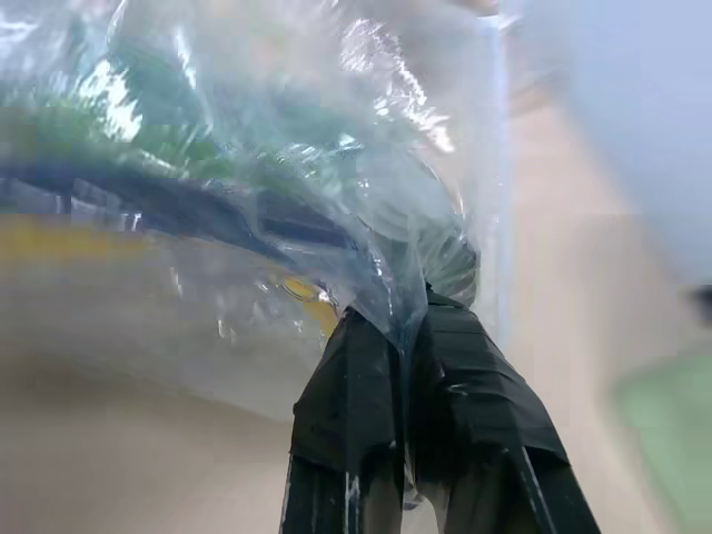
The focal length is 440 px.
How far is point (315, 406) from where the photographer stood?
62 millimetres

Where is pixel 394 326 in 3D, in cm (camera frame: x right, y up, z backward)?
(0.7, -1.0, -7.3)

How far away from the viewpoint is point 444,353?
0.07 meters

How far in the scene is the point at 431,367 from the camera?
0.215 ft

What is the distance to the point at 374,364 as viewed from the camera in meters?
0.07

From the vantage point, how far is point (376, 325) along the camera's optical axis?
0.237ft

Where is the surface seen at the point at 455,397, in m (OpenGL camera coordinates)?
(0.014, -0.018, -0.060)

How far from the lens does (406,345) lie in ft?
0.24

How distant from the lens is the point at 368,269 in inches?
3.16

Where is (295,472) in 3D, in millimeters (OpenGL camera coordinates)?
(-7, -27, -57)

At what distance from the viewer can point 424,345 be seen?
0.07 m

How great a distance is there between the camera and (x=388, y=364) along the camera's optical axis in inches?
2.63
